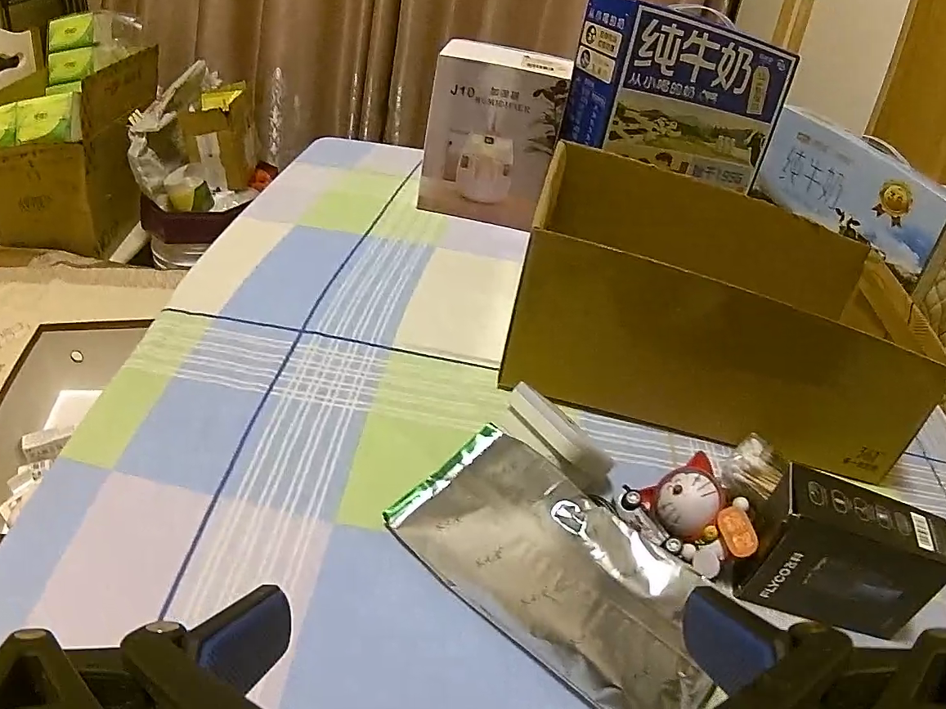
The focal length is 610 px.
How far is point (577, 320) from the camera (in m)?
0.39
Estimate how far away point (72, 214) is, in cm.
91.2
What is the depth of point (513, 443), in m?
0.33
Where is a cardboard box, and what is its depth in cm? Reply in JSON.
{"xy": [692, 307], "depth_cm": 36.4}
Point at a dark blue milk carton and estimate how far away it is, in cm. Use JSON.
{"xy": [670, 89], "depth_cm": 51.1}
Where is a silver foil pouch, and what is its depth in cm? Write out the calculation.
Location: (579, 591)
Opposite edges: (516, 643), (619, 519)
Size in the image = √((619 − 516)² + (643 − 519)²) = 161 px
Actual size ≈ 7.8 cm
Distance from the camera = focal length × actual size / size in the image = 610 × 7.8 / 161 = 29.6 cm
